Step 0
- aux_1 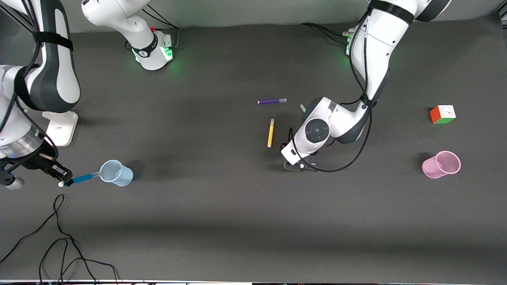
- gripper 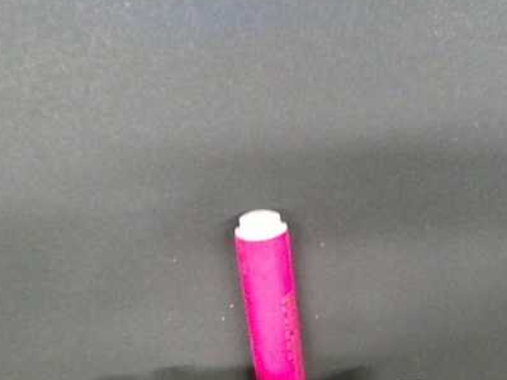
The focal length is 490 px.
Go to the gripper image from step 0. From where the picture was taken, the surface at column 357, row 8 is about six inches away.
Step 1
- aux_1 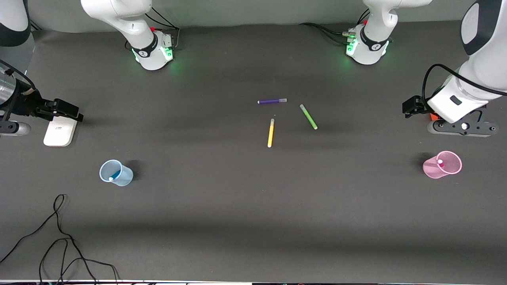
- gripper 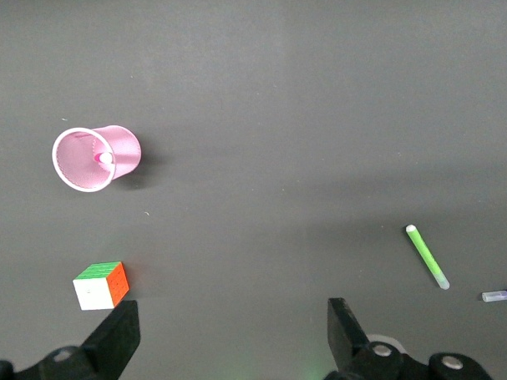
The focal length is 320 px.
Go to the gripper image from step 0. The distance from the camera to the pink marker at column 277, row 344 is six inches.
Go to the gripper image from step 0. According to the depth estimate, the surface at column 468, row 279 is six inches from the camera.
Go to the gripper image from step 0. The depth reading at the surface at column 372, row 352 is six inches.
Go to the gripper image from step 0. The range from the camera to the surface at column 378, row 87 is six inches.
